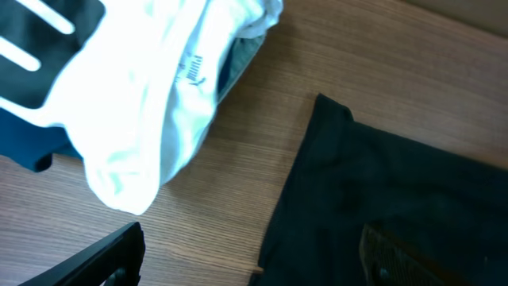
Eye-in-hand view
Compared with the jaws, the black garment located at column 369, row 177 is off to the right.
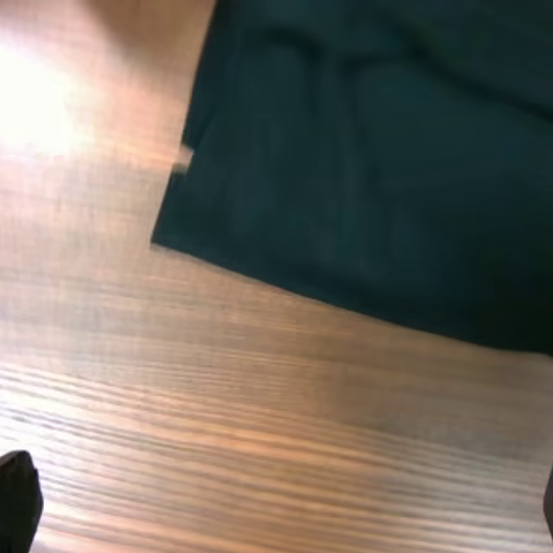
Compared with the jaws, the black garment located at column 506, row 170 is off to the right.
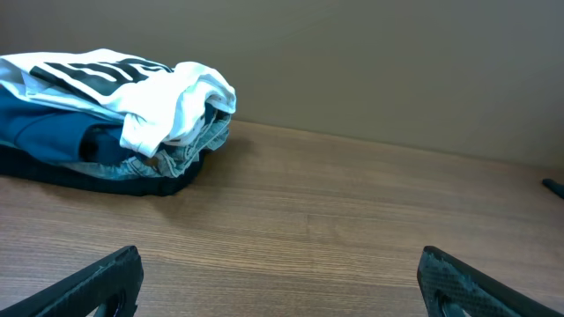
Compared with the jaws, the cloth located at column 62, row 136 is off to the left.
